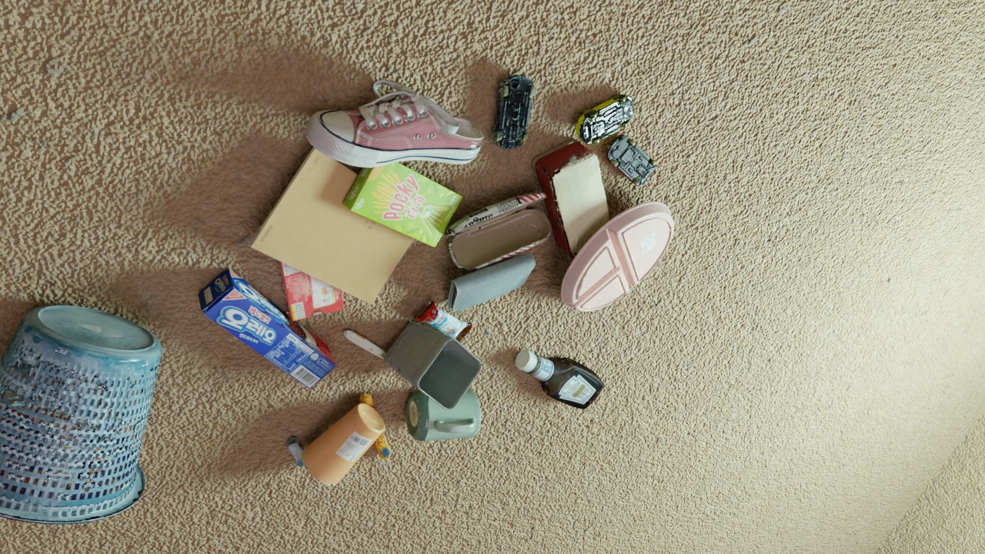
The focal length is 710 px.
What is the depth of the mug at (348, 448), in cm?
111.5
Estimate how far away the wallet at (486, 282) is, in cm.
108.9
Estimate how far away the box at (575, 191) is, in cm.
107.8
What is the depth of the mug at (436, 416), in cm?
116.6
